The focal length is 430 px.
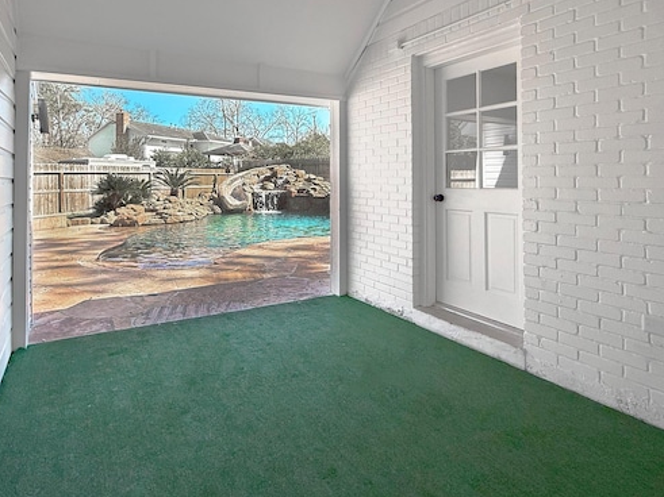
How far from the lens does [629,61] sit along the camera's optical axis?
2.20 m

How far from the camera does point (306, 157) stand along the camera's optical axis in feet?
23.5

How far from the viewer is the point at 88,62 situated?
317 centimetres

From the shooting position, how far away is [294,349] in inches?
125

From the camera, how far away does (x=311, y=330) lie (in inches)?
140

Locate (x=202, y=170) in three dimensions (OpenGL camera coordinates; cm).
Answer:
(-205, 123, -658)

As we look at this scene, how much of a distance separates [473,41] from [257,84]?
6.31ft

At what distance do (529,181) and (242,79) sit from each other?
8.54 ft

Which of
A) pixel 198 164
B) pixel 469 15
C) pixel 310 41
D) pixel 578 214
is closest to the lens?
pixel 578 214

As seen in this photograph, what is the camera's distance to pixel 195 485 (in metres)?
1.76

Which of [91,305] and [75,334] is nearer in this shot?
[75,334]

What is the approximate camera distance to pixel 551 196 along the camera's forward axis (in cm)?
263

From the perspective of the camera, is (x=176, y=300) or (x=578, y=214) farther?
(x=176, y=300)

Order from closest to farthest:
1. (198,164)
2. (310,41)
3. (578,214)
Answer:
(578,214) < (310,41) < (198,164)

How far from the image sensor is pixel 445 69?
356cm

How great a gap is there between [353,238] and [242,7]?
239cm

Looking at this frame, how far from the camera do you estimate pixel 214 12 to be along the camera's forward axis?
3.28 metres

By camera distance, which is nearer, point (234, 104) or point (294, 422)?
point (294, 422)

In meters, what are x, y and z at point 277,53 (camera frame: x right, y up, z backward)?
(-0.51, 1.82, -3.85)

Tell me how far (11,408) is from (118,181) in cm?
411

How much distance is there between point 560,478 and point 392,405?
0.82 meters

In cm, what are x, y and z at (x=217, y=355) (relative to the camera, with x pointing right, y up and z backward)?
(-82, -75, -305)

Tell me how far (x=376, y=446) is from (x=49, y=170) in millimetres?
5089
